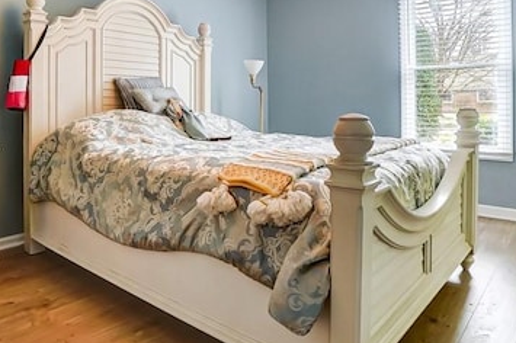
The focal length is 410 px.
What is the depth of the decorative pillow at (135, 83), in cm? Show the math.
Opposite edges: (114, 85), (162, 84)
Real size ≈ 36.2 cm
Size in the image = sqrt((162 - 114)^2 + (85 - 84)^2) = 48 px
Distance = focal length * real size / size in the image = 410 * 36.2 / 48 = 309.2 cm
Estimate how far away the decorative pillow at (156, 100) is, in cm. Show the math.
Opposite edges: (134, 102), (181, 99)
Real size ≈ 34.4 cm
Size in the image = sqrt((181 - 134)^2 + (102 - 99)^2) = 47 px
Distance = focal length * real size / size in the image = 410 * 34.4 / 47 = 300.1 cm
